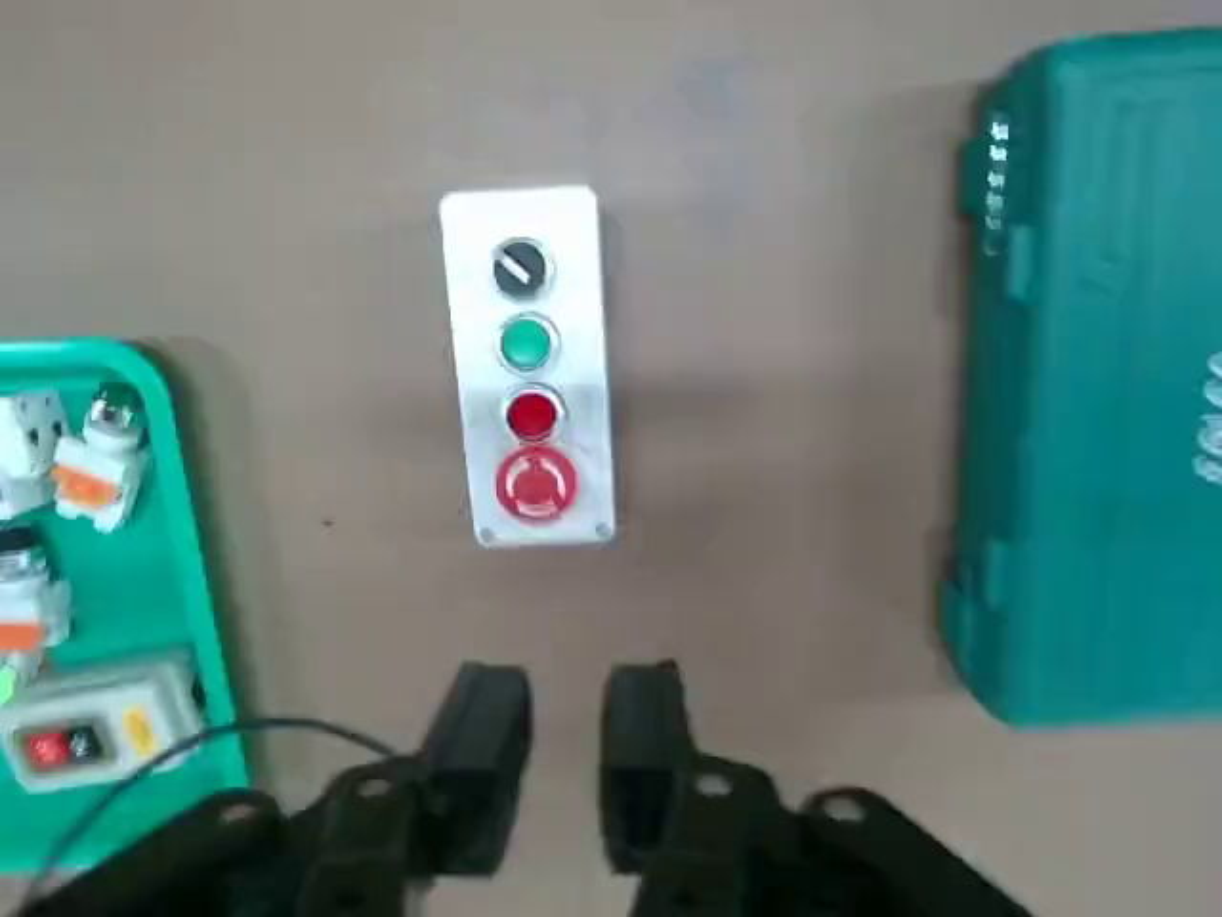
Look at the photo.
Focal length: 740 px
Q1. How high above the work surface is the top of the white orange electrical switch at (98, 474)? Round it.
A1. 3 centimeters

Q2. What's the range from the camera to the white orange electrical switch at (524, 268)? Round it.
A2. 32 centimeters

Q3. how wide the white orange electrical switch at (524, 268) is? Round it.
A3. 7 centimeters

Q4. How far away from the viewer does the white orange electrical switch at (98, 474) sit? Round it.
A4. 41 centimeters

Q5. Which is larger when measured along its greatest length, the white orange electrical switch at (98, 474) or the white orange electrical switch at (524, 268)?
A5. the white orange electrical switch at (524, 268)

